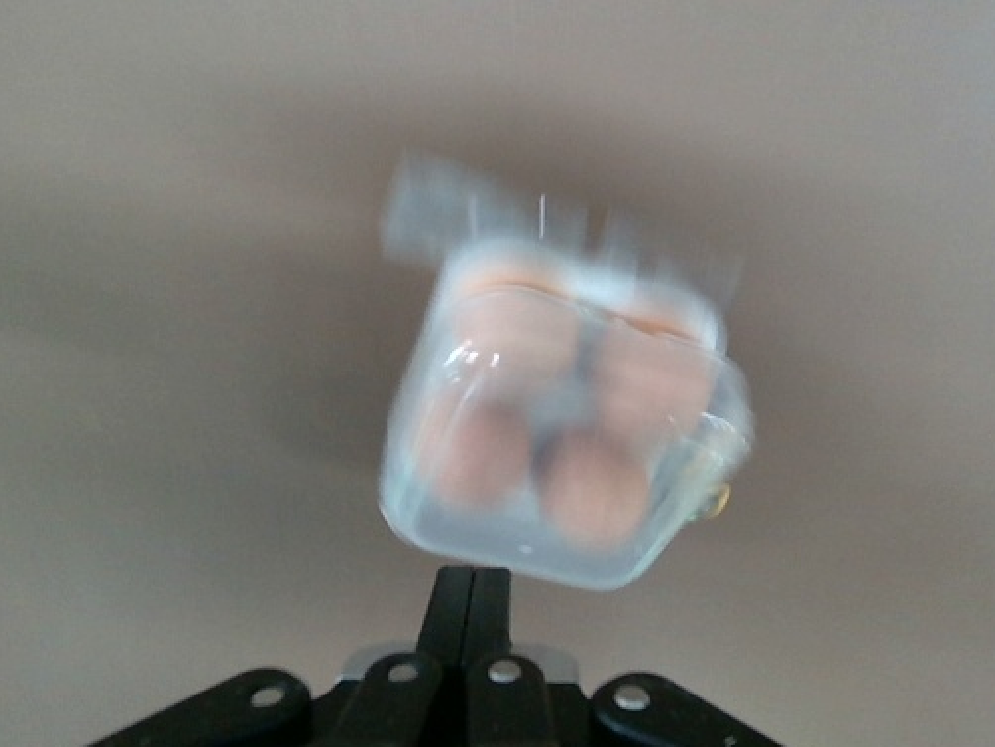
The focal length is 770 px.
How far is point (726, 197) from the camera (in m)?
0.274
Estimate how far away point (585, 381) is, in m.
0.256
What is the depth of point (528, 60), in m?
0.248
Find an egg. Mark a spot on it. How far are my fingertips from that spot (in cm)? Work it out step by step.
Where the fingertips would meet: at (473, 613), depth: about 16.4 cm
Egg: at (591, 488), depth: about 26.0 cm
Forward = object depth - fingertip depth = 26.0 - 16.4 = 9.6 cm
Right of the fingertips: about 3.4 cm
Down from the fingertips: about -0.6 cm
Straight-line distance = sqrt(forward^2 + right^2 + down^2) = sqrt(9.6^2 + 3.4^2 + (-0.6)^2) = 10.2 cm
